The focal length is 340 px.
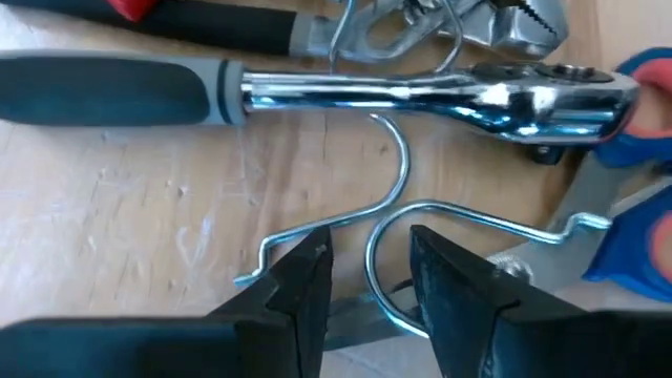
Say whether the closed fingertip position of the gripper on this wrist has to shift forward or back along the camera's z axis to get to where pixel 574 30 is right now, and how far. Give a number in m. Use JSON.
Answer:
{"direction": "forward", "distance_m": 0.019}

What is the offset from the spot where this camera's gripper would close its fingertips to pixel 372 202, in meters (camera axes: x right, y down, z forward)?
(0.002, -0.013, 0.002)

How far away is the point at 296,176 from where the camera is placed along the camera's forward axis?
0.112 metres

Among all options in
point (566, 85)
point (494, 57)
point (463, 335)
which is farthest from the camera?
point (494, 57)

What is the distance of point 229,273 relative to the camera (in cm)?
10.4

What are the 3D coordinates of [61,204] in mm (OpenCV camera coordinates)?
(-86, 6, 106)

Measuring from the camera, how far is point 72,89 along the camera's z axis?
3.76 inches

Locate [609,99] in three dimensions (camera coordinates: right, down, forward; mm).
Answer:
(75, -24, 92)

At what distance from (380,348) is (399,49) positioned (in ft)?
0.313

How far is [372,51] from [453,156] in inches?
1.75

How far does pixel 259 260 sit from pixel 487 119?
0.262 feet

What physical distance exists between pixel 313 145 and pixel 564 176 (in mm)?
87

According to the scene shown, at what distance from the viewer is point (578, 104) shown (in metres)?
0.092

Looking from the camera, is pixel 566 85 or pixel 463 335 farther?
pixel 566 85

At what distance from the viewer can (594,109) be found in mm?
92

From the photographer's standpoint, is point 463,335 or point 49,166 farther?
point 49,166

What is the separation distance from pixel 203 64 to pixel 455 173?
86 millimetres

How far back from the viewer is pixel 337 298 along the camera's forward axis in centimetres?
10.4

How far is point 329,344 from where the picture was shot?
0.328 feet

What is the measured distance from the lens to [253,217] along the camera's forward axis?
109mm

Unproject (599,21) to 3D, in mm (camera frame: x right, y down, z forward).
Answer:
(102, -64, 130)

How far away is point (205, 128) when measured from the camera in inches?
4.48

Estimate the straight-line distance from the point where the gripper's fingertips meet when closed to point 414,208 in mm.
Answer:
19

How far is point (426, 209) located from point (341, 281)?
1.40 inches

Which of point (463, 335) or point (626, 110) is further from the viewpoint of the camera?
point (626, 110)

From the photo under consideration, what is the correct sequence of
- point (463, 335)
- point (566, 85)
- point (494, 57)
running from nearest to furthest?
point (463, 335) → point (566, 85) → point (494, 57)

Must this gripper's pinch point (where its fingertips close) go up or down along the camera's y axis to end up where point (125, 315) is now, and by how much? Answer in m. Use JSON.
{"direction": "down", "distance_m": 0.020}
